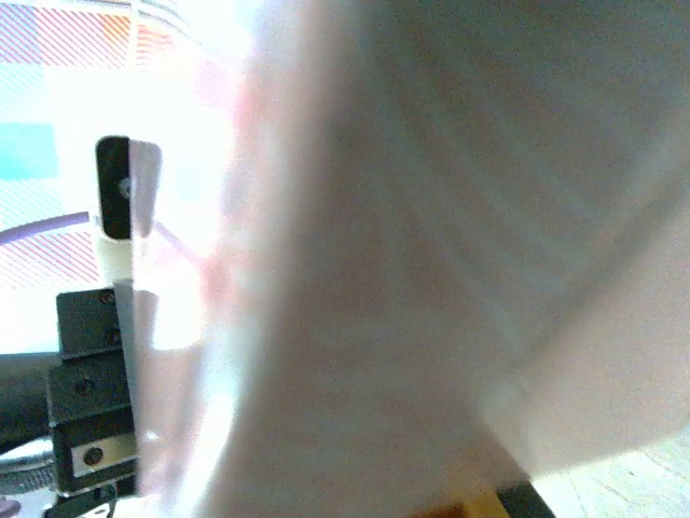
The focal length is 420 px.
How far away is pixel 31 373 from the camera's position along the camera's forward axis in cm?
19.7

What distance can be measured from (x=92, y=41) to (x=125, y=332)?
0.732 metres

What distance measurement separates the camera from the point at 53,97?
0.669m

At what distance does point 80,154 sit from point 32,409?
0.628 m

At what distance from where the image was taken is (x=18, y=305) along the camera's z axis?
2.212ft

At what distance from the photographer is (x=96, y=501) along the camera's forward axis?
241 millimetres

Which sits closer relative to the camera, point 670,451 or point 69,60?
point 670,451

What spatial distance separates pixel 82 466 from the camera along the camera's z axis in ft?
0.465

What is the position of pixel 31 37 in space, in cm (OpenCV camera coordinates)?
(-47.7, -34.5, 65.0)

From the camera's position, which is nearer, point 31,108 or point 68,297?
point 68,297

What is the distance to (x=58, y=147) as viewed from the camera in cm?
67.7

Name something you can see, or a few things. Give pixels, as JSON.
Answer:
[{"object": "box", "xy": [377, 270]}]

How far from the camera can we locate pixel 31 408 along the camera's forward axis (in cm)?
18.9

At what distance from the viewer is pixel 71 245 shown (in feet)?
2.290

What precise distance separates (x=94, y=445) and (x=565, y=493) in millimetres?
160

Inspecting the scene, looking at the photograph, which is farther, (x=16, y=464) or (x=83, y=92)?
(x=83, y=92)

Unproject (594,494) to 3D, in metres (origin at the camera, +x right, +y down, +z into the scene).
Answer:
(0.078, 0.072, 0.129)

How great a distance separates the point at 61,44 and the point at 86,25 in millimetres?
51
